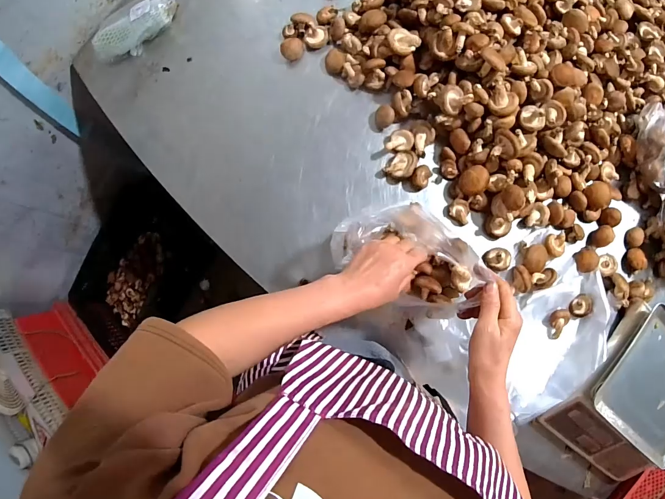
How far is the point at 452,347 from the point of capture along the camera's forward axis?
0.586m

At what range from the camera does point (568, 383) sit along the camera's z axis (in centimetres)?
54.5

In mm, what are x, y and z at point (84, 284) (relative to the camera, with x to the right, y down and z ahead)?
(-1082, 172, 1346)

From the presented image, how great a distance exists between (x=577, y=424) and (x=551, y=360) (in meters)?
0.146

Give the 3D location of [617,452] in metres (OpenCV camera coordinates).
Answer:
(0.547, 0.453, 0.525)

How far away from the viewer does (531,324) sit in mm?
597

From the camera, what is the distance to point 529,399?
0.566 m

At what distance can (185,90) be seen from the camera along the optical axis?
71.8 cm

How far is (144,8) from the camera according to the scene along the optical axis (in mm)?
650

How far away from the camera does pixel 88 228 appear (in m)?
1.249

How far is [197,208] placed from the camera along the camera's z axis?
697mm

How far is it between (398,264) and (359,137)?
287 mm

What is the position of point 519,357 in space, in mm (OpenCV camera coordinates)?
(321, 201, 588)

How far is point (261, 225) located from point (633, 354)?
28.30 inches

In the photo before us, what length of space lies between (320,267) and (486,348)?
0.351m

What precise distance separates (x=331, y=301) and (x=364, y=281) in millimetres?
53

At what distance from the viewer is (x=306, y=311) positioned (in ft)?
1.509
